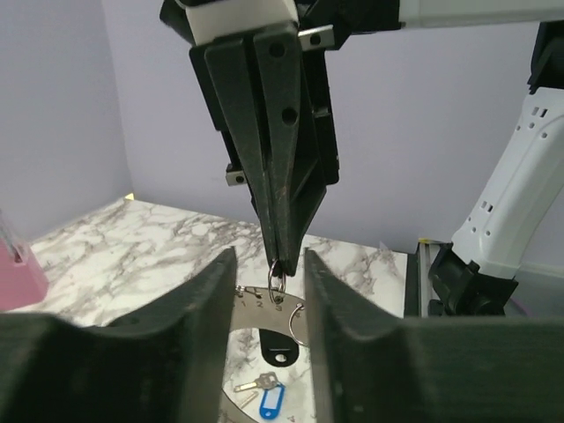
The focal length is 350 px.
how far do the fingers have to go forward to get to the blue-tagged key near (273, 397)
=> 0.012 m.
